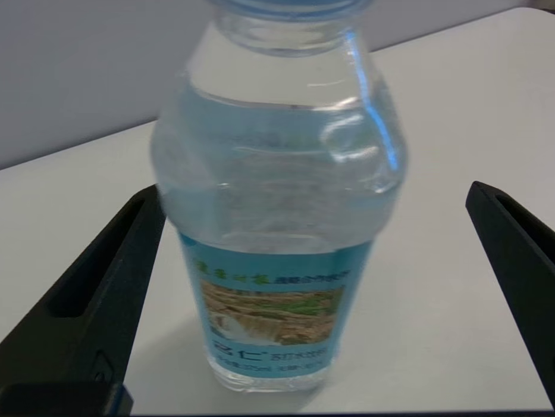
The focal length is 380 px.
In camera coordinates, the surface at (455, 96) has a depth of 35.2 cm.
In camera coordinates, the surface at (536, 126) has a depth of 32.1 cm.
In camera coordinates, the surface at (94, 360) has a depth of 7.2 cm.
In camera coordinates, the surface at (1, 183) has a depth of 26.7 cm.
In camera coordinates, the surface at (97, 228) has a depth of 24.2 cm.
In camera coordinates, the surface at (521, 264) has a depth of 8.9 cm.
